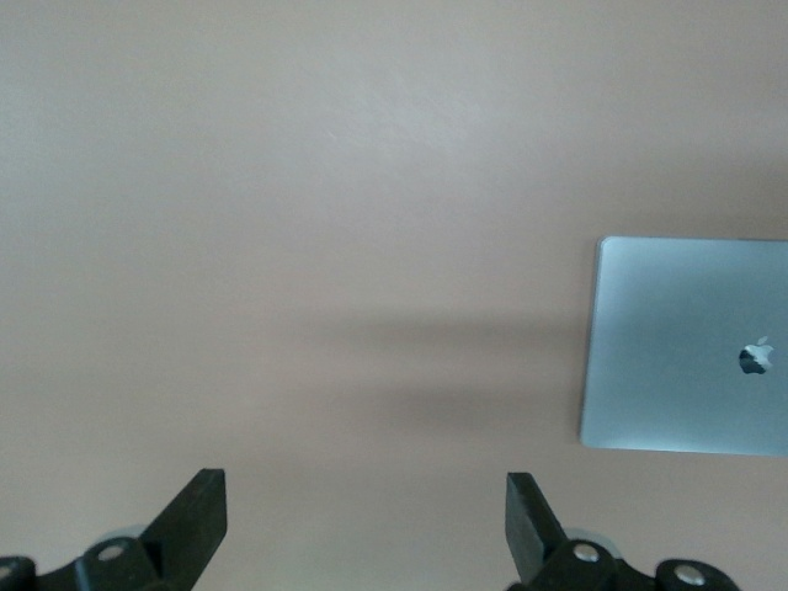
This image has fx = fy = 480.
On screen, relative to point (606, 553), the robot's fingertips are higher.
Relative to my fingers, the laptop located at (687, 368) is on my right.
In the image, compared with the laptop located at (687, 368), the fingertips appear lower.
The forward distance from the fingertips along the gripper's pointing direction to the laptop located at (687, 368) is 0.287 m.
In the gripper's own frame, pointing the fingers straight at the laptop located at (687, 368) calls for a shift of 0.286 m right and 0.028 m down.
